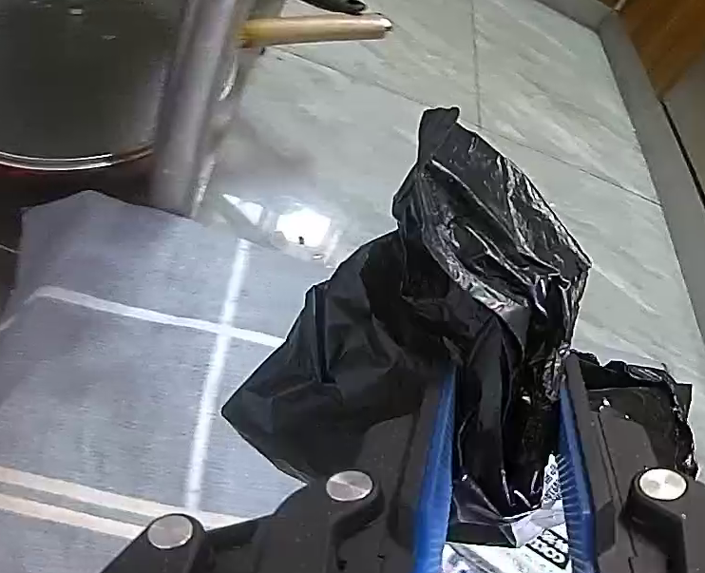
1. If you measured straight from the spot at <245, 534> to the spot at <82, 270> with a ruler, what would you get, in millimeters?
315 millimeters
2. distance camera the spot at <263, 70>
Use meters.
0.880 meters
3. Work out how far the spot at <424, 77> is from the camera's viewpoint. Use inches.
40.9 inches
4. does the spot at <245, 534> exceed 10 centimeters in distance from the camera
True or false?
False
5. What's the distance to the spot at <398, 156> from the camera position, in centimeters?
88.6 centimeters
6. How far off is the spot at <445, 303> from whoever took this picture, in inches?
4.7 inches
